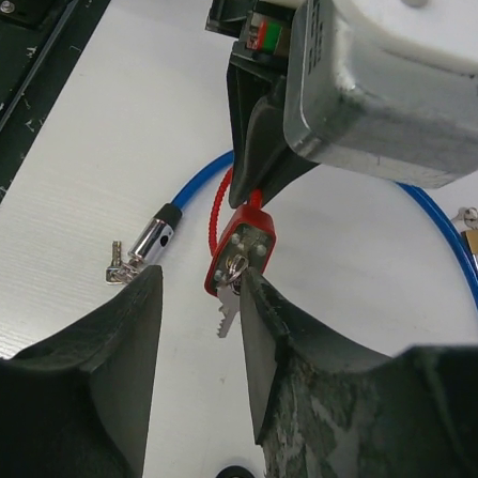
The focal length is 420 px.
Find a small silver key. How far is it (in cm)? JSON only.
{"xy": [230, 301], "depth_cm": 16.7}
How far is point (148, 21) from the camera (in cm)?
48.5
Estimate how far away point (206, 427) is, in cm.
34.0
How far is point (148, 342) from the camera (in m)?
0.114
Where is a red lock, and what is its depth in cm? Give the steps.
Location: (248, 236)
Edges: (218, 244), (265, 265)
Apparent size = √((265 - 218)² + (265 - 244)²) = 51 px
Real size ≈ 2.0 cm
Depth = focal length · real size / apparent size = 420 · 2.0 / 51 = 16.5 cm
